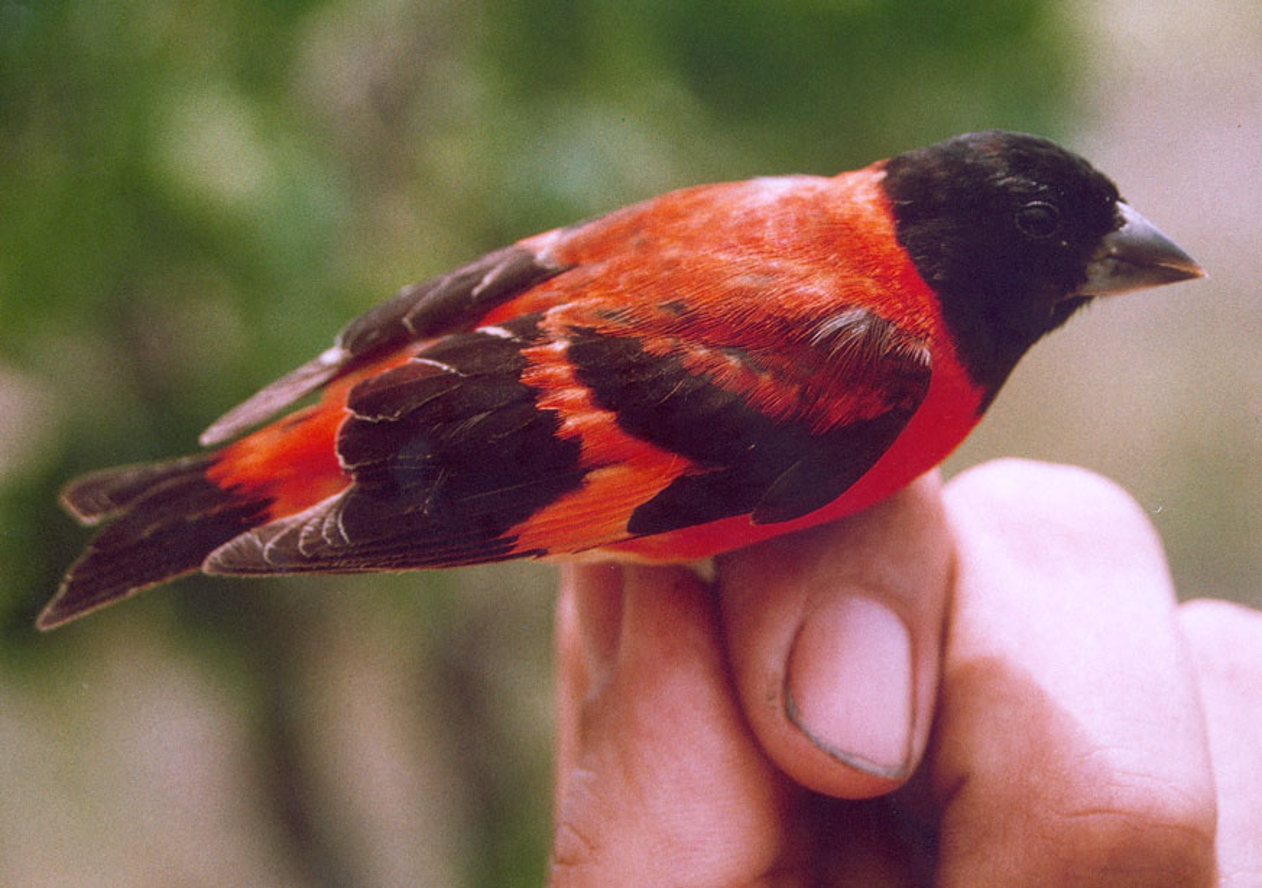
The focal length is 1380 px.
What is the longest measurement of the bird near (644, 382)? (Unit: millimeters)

96 millimeters

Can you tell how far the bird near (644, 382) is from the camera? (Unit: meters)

0.108 meters

